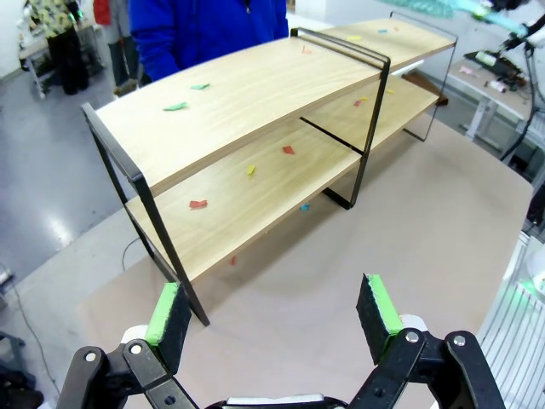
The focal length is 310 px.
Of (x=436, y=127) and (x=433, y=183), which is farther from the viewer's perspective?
(x=436, y=127)

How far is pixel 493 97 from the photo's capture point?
4.364ft

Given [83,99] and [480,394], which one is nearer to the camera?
[480,394]

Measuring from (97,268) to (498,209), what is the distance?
162.4 cm

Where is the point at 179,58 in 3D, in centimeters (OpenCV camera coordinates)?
(-23.7, -38.4, 70.1)

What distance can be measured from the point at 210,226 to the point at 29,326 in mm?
1360

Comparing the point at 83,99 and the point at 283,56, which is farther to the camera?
the point at 83,99

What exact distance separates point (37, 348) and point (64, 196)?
3.378ft

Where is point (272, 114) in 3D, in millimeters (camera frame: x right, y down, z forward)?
(1, -107, 340)

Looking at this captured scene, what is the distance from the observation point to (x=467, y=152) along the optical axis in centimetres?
84.7

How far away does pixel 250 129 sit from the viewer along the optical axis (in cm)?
32.3

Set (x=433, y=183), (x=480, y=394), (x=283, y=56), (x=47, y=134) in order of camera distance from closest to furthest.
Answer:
1. (x=480, y=394)
2. (x=283, y=56)
3. (x=433, y=183)
4. (x=47, y=134)

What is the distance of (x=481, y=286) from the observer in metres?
0.556

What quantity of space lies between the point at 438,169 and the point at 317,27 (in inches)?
48.93

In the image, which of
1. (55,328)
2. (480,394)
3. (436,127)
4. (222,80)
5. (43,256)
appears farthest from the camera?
(43,256)

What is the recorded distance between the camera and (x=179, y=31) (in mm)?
645

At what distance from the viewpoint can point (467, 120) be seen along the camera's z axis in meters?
2.381

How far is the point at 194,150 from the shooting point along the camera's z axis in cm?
29.9

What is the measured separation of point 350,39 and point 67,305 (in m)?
1.506

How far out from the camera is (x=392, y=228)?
2.168 feet

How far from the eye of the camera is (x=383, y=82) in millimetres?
449

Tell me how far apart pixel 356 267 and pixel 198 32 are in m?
0.651

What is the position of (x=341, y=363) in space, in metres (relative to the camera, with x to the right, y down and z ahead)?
(0.119, 0.264, 0.476)
